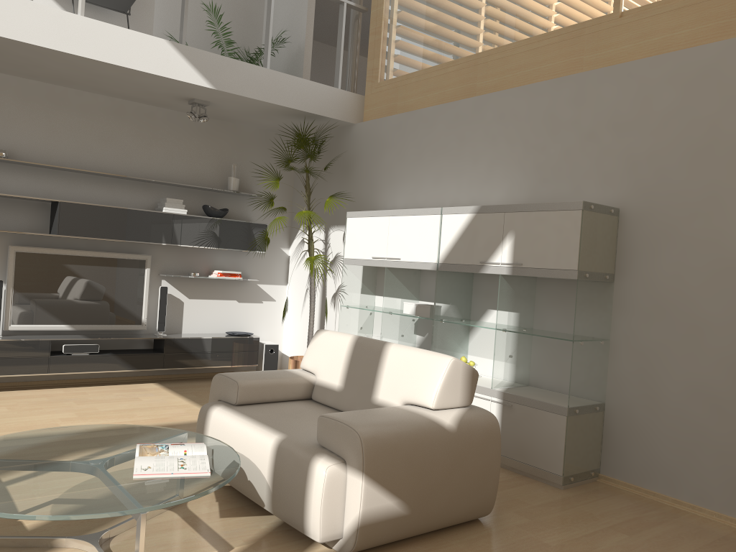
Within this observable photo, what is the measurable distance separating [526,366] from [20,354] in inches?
163

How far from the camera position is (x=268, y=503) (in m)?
2.99

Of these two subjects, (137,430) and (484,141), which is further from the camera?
(484,141)

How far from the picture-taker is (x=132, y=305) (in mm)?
6125

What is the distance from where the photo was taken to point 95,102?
5911 mm

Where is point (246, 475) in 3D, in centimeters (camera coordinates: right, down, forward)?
(-60, 99, 315)

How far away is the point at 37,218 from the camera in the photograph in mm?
5662

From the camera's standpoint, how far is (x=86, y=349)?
571 centimetres

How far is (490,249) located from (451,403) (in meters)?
1.52

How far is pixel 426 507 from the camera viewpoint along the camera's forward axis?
2.92 meters

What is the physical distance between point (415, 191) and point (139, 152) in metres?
2.72

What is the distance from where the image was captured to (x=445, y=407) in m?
3.19

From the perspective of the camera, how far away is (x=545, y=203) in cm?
406

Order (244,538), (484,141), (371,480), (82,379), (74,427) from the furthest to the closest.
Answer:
(82,379) → (484,141) → (74,427) → (244,538) → (371,480)

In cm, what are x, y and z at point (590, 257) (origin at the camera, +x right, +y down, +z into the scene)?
(137, -11, 391)

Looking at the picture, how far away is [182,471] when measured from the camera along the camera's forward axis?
2.59m

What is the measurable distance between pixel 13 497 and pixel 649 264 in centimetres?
352

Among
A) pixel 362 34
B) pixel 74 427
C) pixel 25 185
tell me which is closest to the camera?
pixel 74 427

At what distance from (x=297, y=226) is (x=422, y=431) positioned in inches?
179

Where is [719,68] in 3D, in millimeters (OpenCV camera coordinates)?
(2010, -1187, 3649)

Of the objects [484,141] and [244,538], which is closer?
[244,538]

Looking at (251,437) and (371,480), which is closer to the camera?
(371,480)

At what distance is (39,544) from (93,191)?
3981 millimetres
